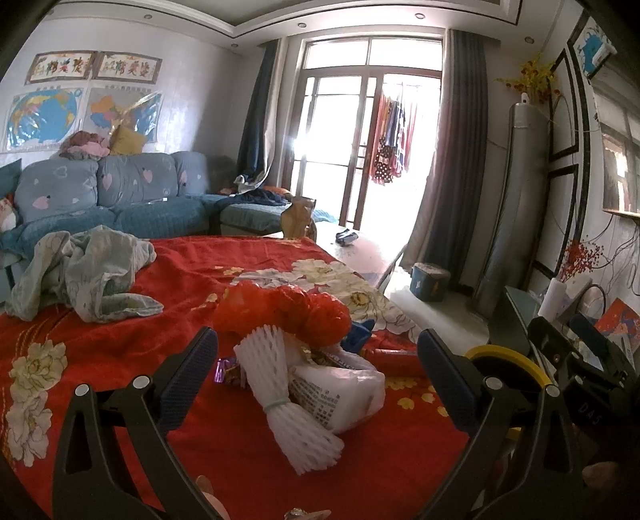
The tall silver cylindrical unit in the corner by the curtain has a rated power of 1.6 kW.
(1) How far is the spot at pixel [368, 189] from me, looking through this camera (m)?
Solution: 2.6
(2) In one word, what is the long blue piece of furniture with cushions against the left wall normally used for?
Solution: Sitting
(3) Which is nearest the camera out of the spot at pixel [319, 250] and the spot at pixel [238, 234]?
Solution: spot at pixel [319, 250]
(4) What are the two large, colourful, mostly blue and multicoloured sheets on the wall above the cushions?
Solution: Maps
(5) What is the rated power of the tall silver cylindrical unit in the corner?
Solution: Its rated power is 1.6 kW.
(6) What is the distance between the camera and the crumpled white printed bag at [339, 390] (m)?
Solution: 0.2
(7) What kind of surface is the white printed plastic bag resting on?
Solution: It is resting on a red cloth with a floral pattern.
